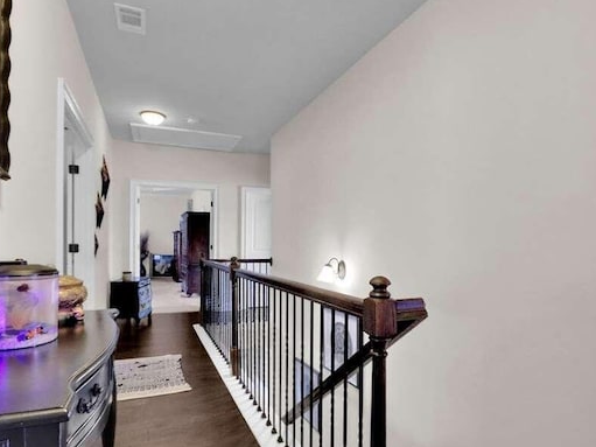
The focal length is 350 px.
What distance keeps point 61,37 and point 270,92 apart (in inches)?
76.4

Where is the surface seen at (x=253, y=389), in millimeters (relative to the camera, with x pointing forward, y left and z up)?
(2622, 332, -1229)

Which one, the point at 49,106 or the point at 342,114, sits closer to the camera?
the point at 49,106

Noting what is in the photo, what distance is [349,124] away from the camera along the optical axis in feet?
10.4

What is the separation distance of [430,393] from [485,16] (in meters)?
2.15

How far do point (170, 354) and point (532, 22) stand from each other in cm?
364

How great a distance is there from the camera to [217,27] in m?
2.47

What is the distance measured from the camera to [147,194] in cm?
1032

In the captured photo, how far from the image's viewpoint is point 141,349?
3563mm

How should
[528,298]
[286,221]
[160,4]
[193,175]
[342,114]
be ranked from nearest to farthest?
[528,298] < [160,4] < [342,114] < [286,221] < [193,175]

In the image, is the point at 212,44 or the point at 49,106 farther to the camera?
the point at 212,44

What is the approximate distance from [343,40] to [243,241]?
149 inches

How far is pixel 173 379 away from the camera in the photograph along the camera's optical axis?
2791 mm

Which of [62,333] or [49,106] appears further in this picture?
[49,106]

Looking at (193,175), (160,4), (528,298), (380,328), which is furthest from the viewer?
(193,175)

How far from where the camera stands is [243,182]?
598cm

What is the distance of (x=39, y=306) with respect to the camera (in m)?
1.02

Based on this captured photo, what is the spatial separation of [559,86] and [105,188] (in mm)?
4108

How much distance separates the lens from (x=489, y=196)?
186 cm

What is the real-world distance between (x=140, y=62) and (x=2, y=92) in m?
1.92

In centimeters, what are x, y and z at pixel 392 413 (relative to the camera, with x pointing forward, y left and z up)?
(248, -65, -132)

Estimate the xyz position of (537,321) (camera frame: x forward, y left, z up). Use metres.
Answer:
(1.62, -1.07, -0.44)

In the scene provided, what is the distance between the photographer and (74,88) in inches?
96.6
